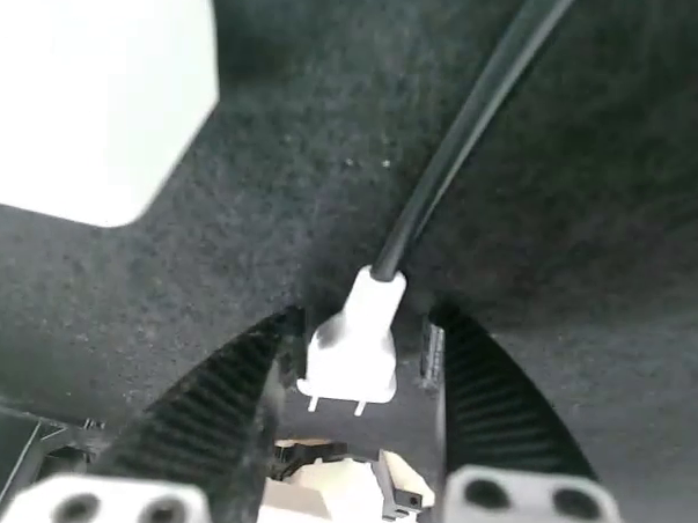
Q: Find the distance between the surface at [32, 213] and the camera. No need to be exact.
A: 0.12 meters
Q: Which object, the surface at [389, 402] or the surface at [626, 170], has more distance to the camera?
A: The surface at [389, 402]
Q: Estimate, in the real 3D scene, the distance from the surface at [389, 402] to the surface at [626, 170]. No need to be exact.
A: 0.11 meters
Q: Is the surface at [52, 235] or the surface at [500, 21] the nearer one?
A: The surface at [500, 21]
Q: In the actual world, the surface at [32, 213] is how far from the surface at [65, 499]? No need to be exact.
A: 0.07 meters
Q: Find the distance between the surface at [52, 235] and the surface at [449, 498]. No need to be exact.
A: 0.10 meters
